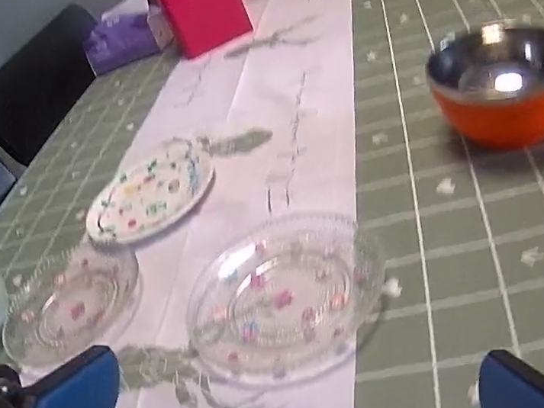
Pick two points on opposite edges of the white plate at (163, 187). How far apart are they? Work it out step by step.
Physical size ≈ 15.0 cm
Edges: (89, 236), (209, 155)
Apparent size = √((209 - 89)² + (236 - 155)²) = 145 px
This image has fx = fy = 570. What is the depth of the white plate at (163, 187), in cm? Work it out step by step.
Distance from the camera = focal length · physical size / apparent size = 570 · 15.0 / 145 = 59.0 cm
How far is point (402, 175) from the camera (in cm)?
47.6
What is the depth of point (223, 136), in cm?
64.0
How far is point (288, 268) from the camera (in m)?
0.433
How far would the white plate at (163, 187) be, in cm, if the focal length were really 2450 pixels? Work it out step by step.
Distance from the camera = focal length · physical size / apparent size = 2450 · 15.0 / 145 = 253.4 cm
